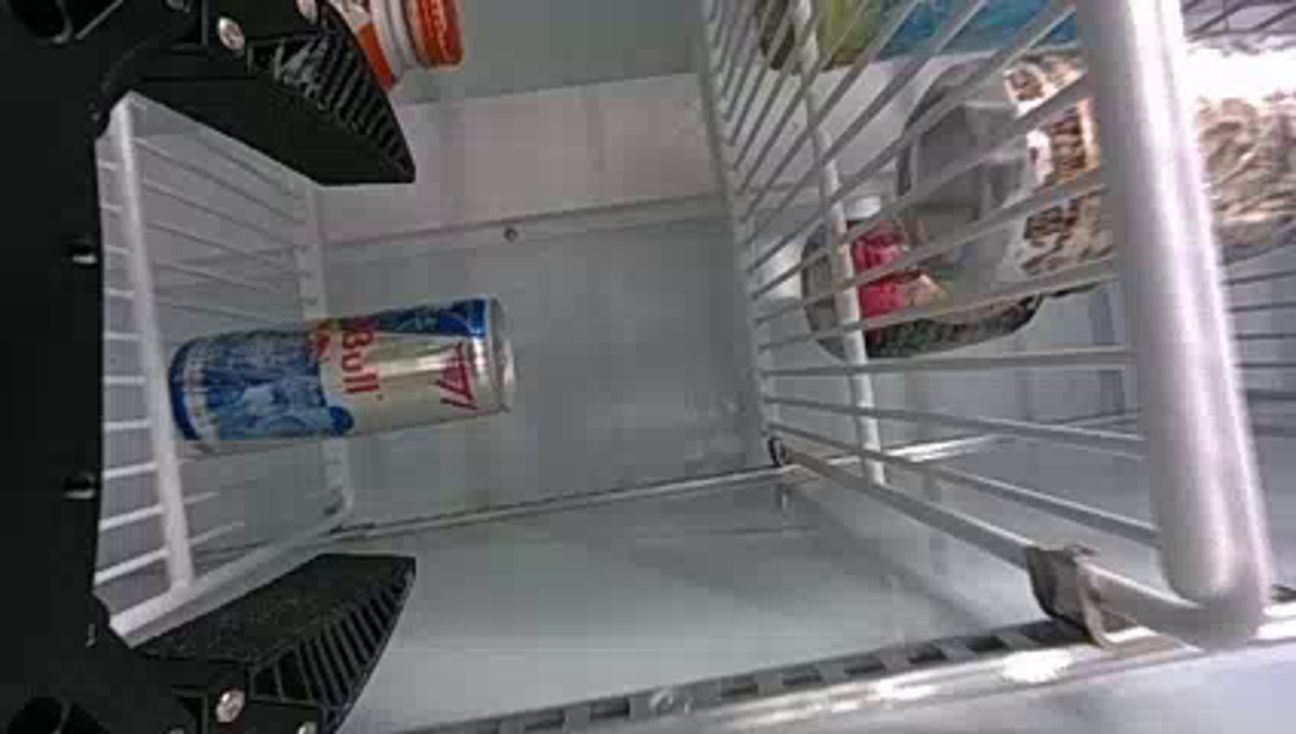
width of the can near column 334, row 377	50 millimetres.
the can near column 334, row 377 length estimate	135 millimetres.
